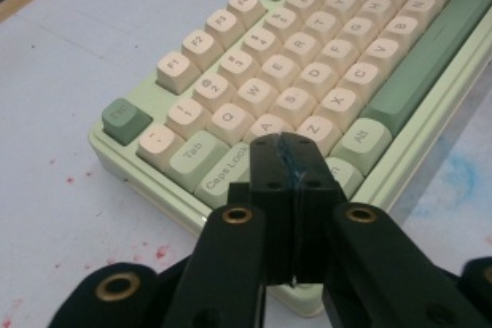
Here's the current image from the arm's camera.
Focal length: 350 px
**Question:** Can u tell how long the Tab key is
Options: 2.0 inches | 1.0 inches | 0.5 inches
**Answer:** 1.0 inches

